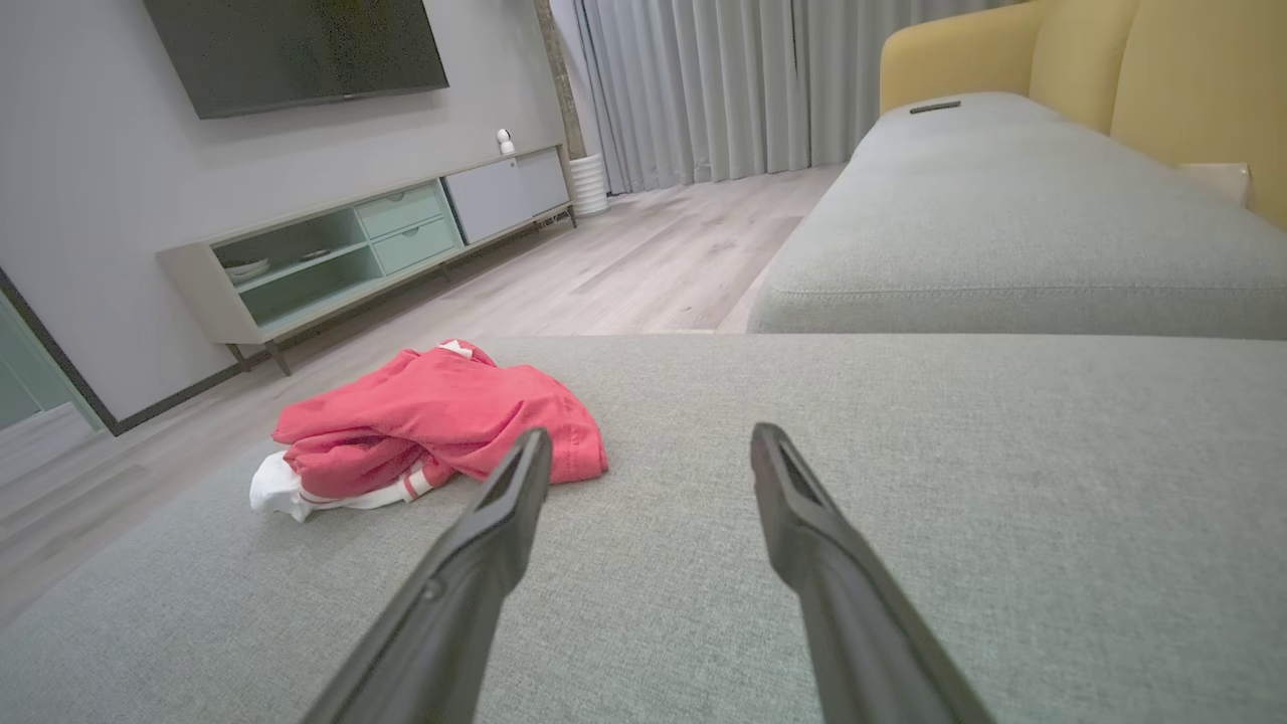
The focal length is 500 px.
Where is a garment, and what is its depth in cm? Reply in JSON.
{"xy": [433, 412], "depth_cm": 29.5}
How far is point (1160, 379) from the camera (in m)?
0.256
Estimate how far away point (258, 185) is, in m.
1.900
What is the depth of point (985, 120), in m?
1.253
